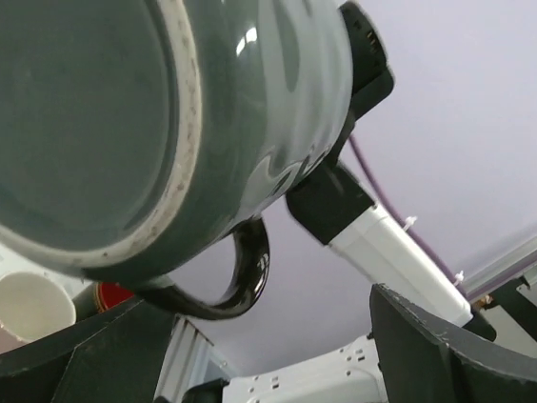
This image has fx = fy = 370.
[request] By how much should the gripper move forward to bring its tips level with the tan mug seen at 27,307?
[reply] 113 mm or so.
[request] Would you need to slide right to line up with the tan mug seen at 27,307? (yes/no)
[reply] No
